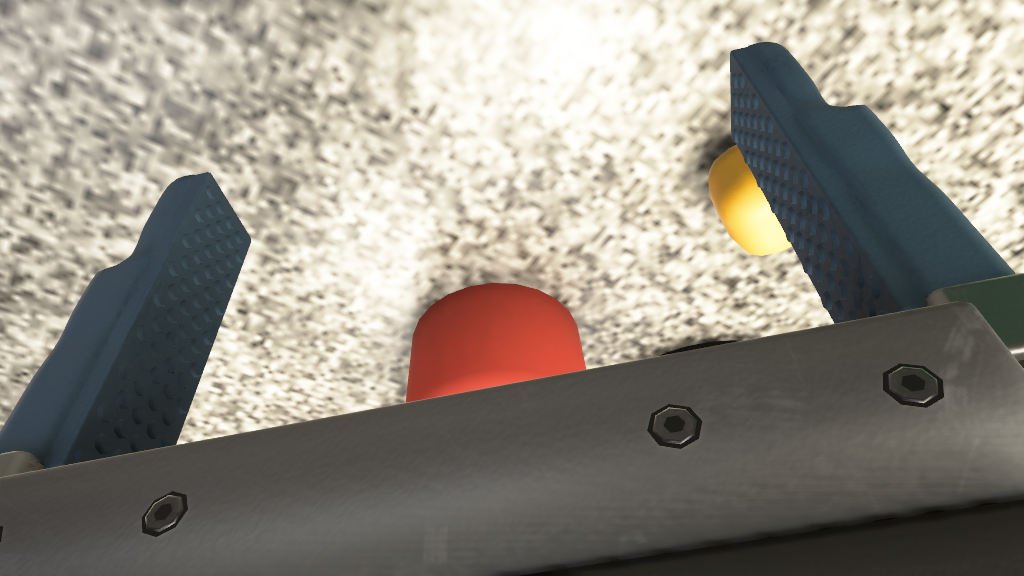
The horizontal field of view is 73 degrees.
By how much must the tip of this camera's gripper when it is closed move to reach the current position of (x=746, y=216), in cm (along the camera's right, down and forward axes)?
(8.1, 0.7, 6.3)

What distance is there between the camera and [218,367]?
29.3 centimetres

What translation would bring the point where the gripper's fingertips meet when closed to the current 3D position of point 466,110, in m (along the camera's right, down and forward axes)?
(-0.005, -0.027, 0.069)

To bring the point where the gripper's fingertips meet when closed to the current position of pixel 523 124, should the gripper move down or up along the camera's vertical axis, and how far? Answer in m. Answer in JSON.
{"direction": "up", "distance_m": 0.023}

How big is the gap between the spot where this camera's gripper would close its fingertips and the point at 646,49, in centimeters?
8.8

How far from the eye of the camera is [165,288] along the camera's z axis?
0.127 meters

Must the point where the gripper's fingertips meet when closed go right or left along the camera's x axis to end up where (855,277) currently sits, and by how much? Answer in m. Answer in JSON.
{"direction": "right", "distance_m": 0.055}

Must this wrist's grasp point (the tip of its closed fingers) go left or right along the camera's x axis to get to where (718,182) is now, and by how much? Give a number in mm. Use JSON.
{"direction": "right", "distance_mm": 75}

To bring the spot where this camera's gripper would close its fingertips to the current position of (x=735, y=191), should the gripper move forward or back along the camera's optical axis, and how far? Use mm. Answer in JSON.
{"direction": "forward", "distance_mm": 63}

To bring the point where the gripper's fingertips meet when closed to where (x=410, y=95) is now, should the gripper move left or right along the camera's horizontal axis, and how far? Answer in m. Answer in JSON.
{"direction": "left", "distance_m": 0.022}

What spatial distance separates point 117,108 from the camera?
0.702 feet

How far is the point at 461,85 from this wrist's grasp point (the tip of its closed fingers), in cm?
7.2

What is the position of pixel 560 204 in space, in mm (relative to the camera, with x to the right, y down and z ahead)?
(17, -29, 246)

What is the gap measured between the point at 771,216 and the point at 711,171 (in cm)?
2.8

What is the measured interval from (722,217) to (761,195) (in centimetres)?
1.6

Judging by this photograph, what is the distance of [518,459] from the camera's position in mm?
64

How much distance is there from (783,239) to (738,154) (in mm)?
30

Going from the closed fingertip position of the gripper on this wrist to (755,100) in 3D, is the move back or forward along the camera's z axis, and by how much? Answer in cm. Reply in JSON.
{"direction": "back", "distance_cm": 2.6}

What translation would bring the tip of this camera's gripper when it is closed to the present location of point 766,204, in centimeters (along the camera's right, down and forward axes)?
(8.6, 0.4, 5.9)

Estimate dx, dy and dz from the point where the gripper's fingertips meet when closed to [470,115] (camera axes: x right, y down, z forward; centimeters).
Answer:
(-0.4, -2.5, 7.0)
